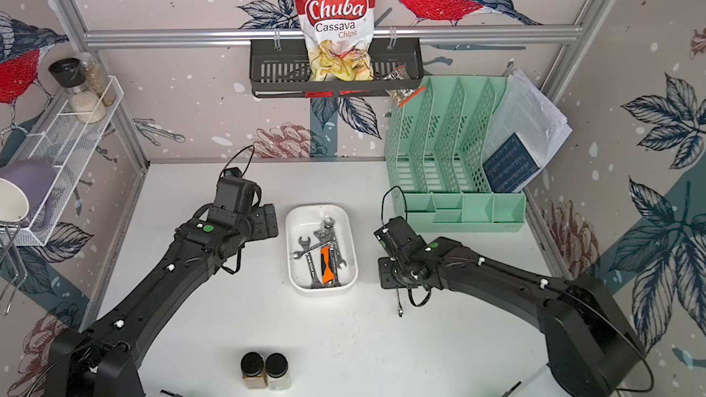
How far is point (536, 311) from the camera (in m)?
0.487
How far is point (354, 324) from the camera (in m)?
0.899
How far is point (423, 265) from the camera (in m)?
0.644
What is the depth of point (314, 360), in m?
0.849
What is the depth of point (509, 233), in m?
1.066
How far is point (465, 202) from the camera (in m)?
1.031
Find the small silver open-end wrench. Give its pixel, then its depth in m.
(300, 254), 1.005 m
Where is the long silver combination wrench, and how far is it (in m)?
(315, 284), 0.962 m
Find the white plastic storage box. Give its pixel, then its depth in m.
(322, 242), 1.025 m
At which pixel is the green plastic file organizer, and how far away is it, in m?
(436, 182), 1.179 m
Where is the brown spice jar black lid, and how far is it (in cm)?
(252, 364), 74.6 cm
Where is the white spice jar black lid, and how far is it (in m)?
(277, 370), 0.732 m
